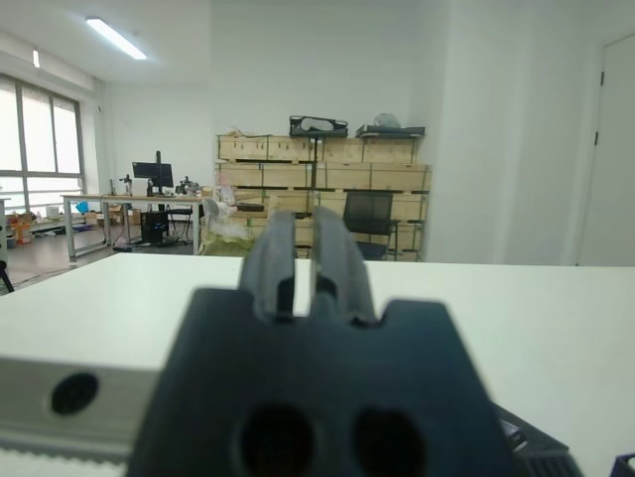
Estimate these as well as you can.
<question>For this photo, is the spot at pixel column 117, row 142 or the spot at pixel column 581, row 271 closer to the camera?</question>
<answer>spot at pixel column 581, row 271</answer>
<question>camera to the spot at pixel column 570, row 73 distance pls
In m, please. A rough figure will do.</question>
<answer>2.3</answer>
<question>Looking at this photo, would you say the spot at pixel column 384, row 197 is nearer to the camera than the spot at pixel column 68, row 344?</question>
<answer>No.</answer>
